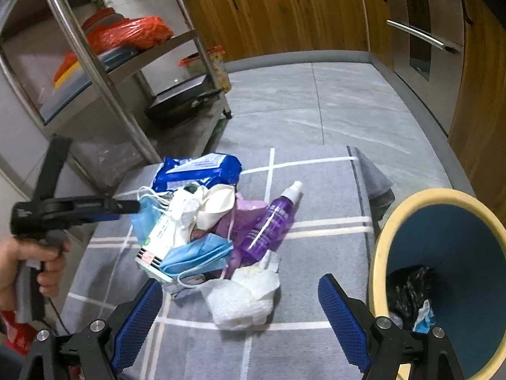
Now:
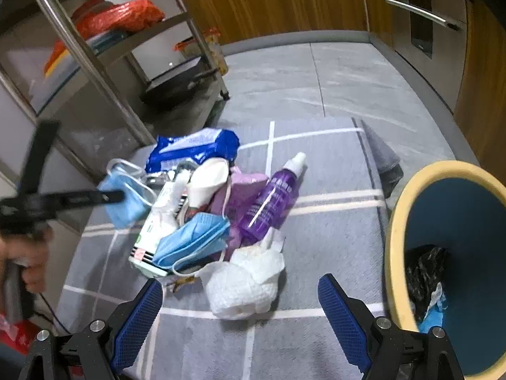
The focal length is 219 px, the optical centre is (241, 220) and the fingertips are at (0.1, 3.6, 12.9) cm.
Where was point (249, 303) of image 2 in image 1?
[247, 316]
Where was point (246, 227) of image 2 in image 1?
[246, 249]
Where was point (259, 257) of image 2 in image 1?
[257, 276]
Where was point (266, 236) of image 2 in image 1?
[263, 258]
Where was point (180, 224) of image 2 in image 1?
[187, 241]
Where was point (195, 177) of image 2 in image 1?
[202, 202]
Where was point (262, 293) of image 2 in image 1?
[259, 307]
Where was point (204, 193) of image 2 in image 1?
[211, 218]
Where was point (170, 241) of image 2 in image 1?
[177, 253]
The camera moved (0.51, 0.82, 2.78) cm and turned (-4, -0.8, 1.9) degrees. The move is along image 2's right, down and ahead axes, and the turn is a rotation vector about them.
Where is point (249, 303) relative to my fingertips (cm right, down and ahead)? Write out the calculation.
In image 1: (247, 316)
Lens distortion: small
With the camera's turn undone = (247, 316) rotated by (4, 0.8, -1.9) degrees = (253, 298)
Parallax in y = 298 - 303 = -5 px, too small to triangulate
Depth ≈ 17.0 cm
Right of the camera ≈ 0.6 cm
Down from the camera ≈ 6.8 cm
From the fingertips = (right, down, depth) - fingertips = (0.6, 6.8, 17.0) - (0.1, 3.6, 12.9) = (0.5, 3.2, 4.1) cm
Between the fingers? no
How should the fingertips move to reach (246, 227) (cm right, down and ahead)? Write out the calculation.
In image 1: (246, 249)
Lens distortion: small
With the camera's turn undone = (246, 249) rotated by (4, 0.8, -1.9) degrees = (250, 233)
Parallax in y = 233 - 227 = 6 px, too small to triangulate
Depth ≈ 22.3 cm
Right of the camera = (x - centre x) × depth / focal length = (246 - 241) × 22.3 / 219 = 0.5 cm
Down from the camera = (y - centre y) × depth / focal length = (227 - 220) × 22.3 / 219 = 0.7 cm
From the fingertips = (right, down, depth) - fingertips = (0.5, 0.7, 22.3) - (0.1, 3.6, 12.9) = (0.4, -2.9, 9.4) cm
Between the fingers? no
